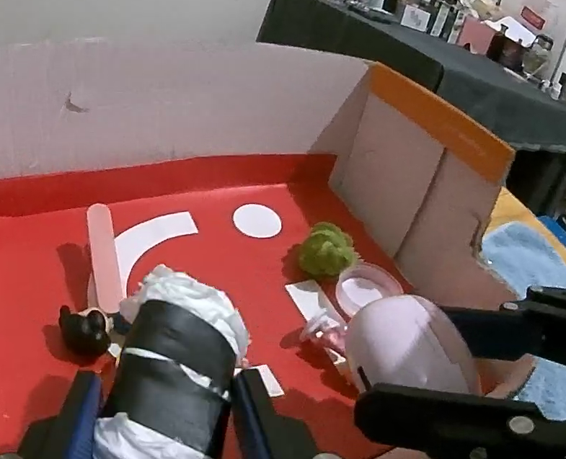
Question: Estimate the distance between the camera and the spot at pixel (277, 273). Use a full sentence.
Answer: In camera coordinates, the spot at pixel (277, 273) has a depth of 10.1 inches.

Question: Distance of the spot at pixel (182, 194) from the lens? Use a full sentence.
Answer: Relative to the camera, the spot at pixel (182, 194) sits at a depth of 11.2 inches.

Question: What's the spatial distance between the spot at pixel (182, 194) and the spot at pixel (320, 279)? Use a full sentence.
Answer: A straight line from the spot at pixel (182, 194) to the spot at pixel (320, 279) would be 4.1 inches long.

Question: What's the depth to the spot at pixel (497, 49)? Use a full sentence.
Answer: The depth at the spot at pixel (497, 49) is 58.0 inches.

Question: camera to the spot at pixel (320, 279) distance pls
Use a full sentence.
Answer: The spot at pixel (320, 279) appears at a camera distance of 10.3 inches.

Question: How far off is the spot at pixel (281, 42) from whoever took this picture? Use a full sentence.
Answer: Looking through the camera, the spot at pixel (281, 42) is about 51.2 inches away.

